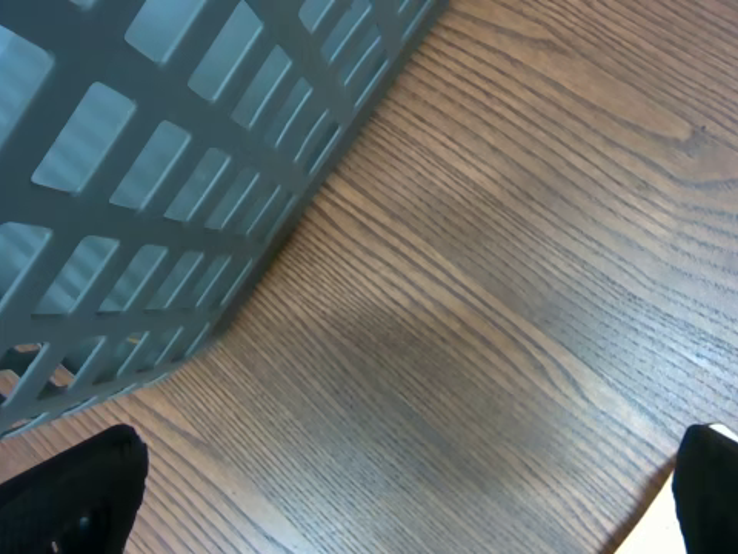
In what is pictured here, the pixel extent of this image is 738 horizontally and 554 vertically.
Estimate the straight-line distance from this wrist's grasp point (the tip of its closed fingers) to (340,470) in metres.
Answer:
0.182

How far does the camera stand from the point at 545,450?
23.7cm

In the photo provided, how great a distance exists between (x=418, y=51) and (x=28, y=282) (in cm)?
22.1

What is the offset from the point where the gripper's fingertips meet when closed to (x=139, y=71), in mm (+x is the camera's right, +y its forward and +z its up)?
(-56, 19, 80)

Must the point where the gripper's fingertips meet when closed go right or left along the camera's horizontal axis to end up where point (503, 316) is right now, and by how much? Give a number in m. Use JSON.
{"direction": "right", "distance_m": 0.062}

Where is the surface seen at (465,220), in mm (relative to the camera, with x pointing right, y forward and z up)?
(50, 257, 29)

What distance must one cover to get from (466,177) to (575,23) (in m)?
0.097

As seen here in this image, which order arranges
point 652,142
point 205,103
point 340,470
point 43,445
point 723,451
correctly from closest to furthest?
point 723,451 < point 205,103 < point 652,142 < point 340,470 < point 43,445

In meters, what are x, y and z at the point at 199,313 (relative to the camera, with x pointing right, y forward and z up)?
(-0.074, 0.225, -0.016)

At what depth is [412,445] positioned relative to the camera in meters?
0.254

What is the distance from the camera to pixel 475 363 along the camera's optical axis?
24.9cm

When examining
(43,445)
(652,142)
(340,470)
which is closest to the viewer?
(652,142)

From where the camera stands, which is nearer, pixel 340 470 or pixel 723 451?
pixel 723 451

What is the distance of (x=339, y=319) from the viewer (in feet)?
0.888

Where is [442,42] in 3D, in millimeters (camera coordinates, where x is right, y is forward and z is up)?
(40, 269, 127)

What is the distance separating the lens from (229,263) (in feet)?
0.716

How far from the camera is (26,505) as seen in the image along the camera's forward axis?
0.069 m

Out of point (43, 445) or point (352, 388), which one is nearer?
point (352, 388)

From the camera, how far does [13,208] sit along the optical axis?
0.111 m

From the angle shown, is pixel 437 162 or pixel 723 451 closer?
pixel 723 451

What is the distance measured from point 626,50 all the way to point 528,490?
0.736 ft

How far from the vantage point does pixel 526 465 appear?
238 mm

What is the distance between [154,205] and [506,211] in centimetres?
16.8

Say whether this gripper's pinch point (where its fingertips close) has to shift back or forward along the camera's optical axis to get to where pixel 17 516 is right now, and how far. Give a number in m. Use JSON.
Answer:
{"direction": "back", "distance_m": 0.027}

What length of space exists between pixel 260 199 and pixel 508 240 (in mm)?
124

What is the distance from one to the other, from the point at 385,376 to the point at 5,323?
17.0 centimetres

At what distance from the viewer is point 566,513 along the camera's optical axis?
23.1 centimetres
